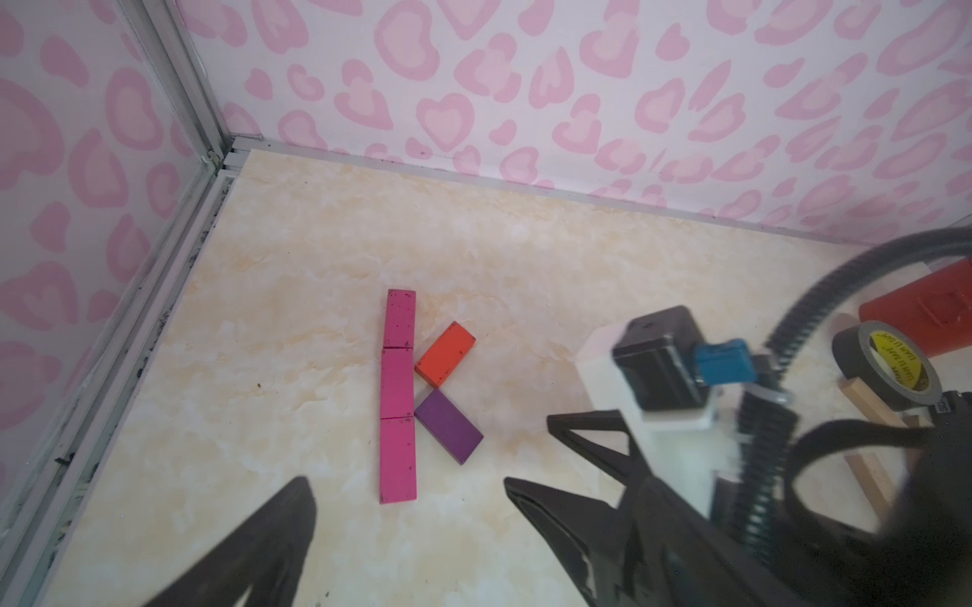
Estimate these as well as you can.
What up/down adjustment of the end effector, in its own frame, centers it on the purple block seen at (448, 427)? 0.140 m down
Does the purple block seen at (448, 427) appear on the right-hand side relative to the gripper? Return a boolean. false
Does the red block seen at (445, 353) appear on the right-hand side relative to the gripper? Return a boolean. false
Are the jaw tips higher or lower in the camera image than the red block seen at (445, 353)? lower
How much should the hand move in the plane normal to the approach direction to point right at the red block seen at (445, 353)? 0.030 m left, then 0.105 m down
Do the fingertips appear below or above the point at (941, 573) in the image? above
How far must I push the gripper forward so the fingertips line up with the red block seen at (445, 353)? 0.213 m
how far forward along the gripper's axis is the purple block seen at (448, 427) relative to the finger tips 0.158 m
